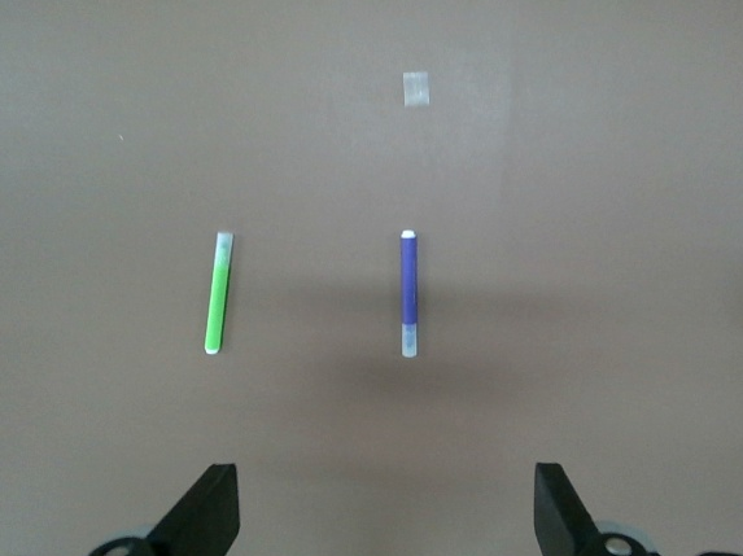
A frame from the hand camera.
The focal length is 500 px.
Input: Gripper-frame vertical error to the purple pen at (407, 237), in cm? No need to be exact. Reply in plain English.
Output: Shift 8 cm up.
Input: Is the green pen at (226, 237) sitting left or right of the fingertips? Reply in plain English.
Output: The answer is left.
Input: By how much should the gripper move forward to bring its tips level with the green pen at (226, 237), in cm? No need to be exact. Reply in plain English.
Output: 37 cm or so.
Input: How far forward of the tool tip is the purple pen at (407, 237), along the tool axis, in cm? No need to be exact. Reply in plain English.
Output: Approximately 35 cm.
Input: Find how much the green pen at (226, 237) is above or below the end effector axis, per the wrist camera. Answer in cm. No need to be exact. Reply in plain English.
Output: Should be 8 cm up.
